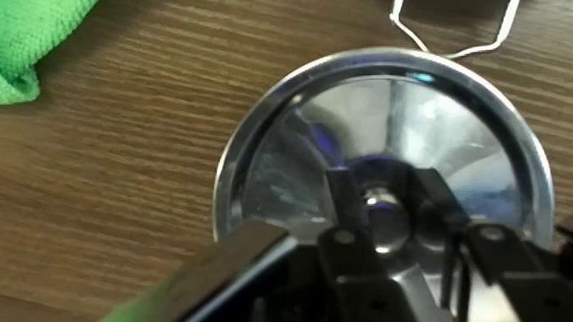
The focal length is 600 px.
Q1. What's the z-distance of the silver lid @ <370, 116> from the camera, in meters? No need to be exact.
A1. 0.18

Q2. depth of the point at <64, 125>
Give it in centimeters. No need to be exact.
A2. 23

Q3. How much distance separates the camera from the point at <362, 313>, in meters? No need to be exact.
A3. 0.09

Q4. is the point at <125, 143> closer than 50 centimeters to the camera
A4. yes

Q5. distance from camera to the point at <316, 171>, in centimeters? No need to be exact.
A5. 18

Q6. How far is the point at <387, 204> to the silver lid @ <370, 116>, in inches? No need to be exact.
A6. 1

